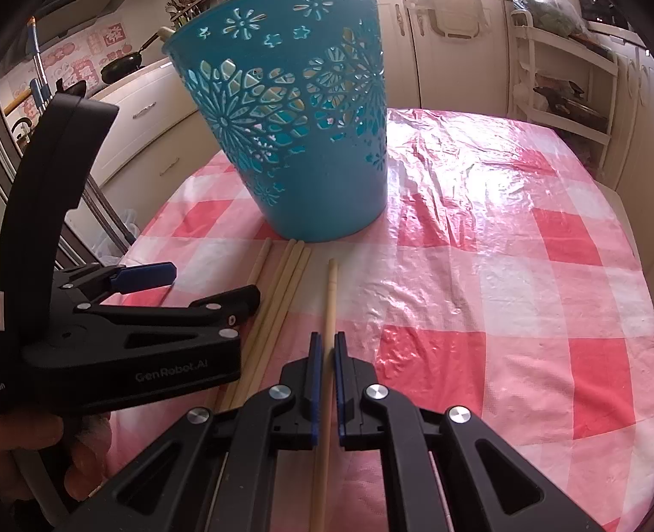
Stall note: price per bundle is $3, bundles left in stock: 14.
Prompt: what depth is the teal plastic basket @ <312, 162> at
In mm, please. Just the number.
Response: 131

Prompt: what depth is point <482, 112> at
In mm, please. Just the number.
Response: 773

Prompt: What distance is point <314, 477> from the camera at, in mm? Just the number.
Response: 87

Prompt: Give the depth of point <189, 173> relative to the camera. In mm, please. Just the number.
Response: 1204

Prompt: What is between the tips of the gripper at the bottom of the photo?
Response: A single thin wooden stick is between the gripper's tips.

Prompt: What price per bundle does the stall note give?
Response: $3

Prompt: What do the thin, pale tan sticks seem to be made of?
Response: Wood or bamboo

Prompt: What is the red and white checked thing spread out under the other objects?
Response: It is a shiny checked tablecloth.

